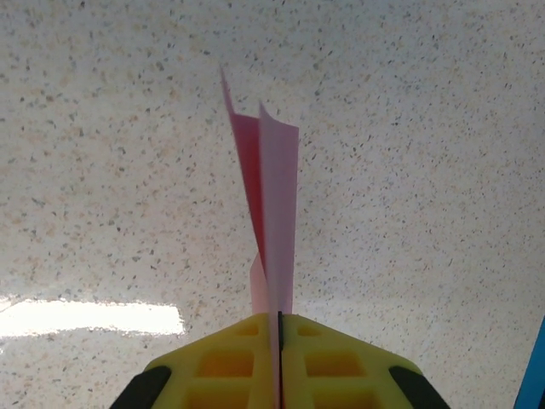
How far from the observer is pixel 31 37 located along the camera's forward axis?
162 millimetres

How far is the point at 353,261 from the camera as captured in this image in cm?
27.3

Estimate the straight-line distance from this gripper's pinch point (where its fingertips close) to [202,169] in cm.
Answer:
13.7

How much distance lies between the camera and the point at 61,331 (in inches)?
7.67

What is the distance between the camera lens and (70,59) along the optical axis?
0.170 meters

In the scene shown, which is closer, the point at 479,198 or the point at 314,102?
the point at 314,102

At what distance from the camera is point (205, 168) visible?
209 mm

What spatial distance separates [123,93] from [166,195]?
0.203ft

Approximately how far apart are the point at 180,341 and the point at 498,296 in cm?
34.4

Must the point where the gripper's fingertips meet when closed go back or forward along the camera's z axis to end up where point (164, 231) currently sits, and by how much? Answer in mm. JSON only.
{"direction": "forward", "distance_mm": 114}

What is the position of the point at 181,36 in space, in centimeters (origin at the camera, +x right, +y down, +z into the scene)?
(-5.2, -9.8, 18.8)

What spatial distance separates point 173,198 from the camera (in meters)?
0.205

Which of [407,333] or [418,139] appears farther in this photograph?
[407,333]

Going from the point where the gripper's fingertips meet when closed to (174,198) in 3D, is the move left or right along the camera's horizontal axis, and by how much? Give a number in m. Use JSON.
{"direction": "left", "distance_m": 0.062}

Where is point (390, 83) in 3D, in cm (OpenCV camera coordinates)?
(8.8, -9.4, 25.1)

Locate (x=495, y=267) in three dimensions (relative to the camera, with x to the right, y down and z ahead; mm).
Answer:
(237, 63, 353)

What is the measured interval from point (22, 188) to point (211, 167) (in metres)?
0.101

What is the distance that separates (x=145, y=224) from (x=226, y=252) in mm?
56

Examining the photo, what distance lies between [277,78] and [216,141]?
0.188 feet

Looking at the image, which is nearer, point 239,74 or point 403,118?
point 239,74

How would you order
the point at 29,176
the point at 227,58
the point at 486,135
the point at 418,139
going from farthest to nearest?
the point at 486,135, the point at 418,139, the point at 227,58, the point at 29,176

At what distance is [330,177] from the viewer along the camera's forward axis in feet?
0.811

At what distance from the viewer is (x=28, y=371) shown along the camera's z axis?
0.630 feet

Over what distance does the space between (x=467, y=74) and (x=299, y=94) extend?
0.162 metres

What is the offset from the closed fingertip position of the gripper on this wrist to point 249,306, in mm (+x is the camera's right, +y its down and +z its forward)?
(-19, 37, 149)

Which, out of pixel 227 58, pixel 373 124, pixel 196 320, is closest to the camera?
pixel 227 58

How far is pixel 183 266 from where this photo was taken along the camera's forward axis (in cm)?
21.6
